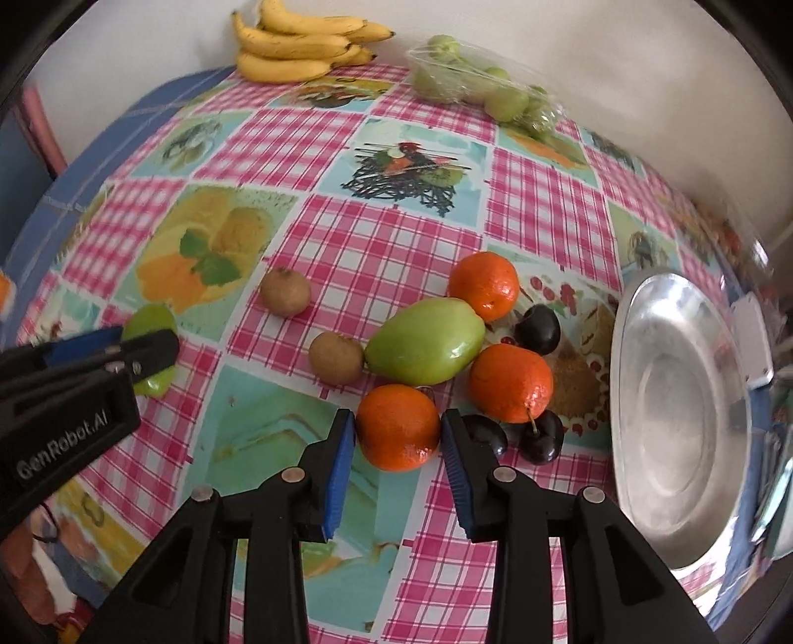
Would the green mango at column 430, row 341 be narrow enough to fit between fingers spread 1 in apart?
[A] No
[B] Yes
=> A
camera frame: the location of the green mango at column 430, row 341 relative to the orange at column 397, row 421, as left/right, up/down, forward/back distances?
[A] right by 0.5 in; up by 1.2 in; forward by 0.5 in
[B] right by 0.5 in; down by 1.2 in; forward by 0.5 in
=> A
